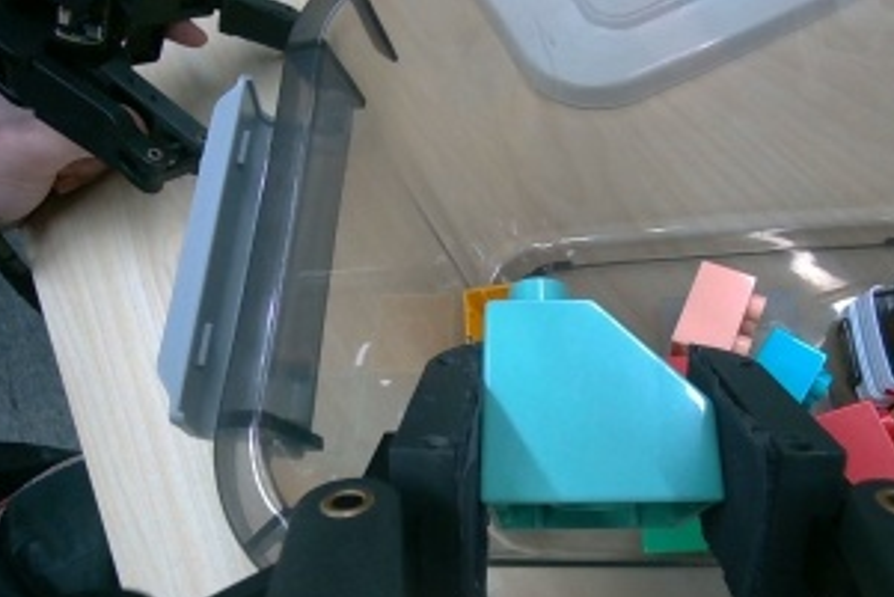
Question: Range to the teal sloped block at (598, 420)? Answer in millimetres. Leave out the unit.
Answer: 90

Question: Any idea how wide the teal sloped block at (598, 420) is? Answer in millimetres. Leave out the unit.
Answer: 31

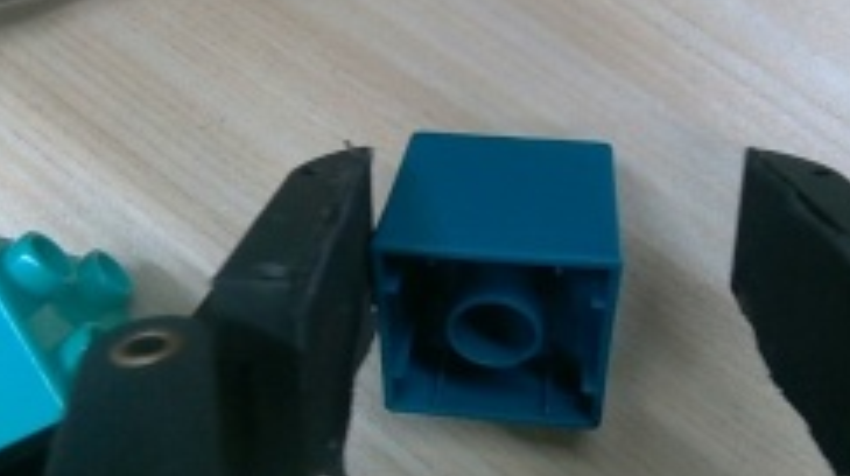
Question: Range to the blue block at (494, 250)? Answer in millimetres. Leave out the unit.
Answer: 84

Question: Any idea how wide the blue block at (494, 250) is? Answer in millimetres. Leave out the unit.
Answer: 28

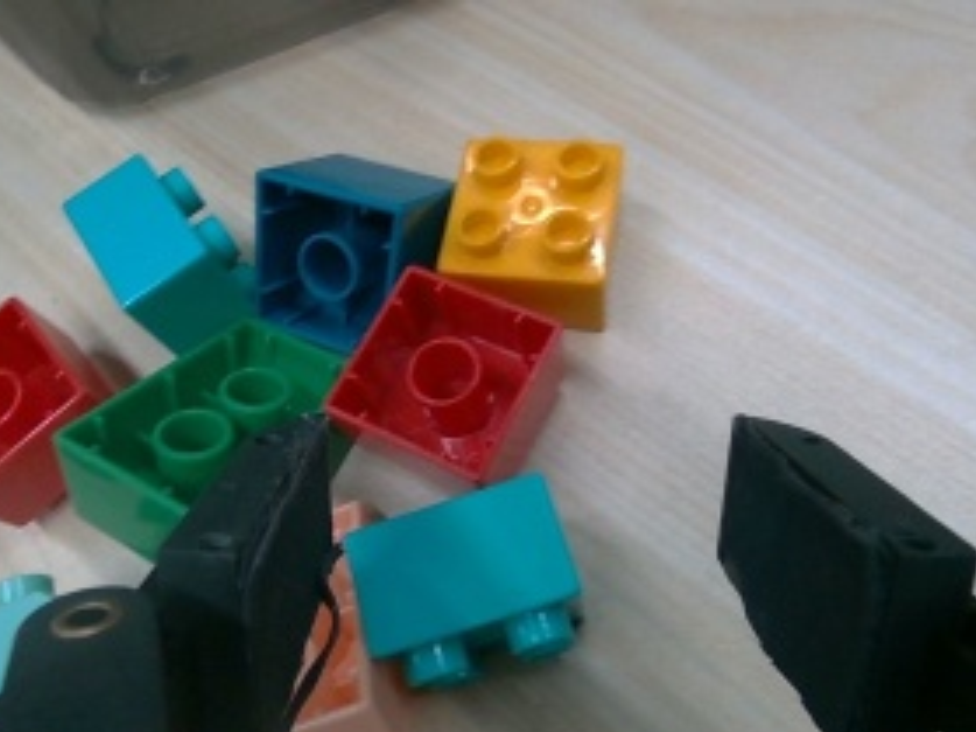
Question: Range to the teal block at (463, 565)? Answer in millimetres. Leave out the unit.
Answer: 116

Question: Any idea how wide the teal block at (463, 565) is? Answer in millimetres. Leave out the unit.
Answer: 23

